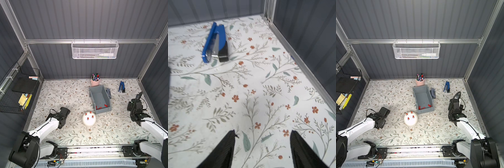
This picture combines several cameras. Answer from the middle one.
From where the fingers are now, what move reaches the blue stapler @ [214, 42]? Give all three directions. To get to the blue stapler @ [214, 42]: 147 millimetres to the left, 63 millimetres up and 235 millimetres forward.
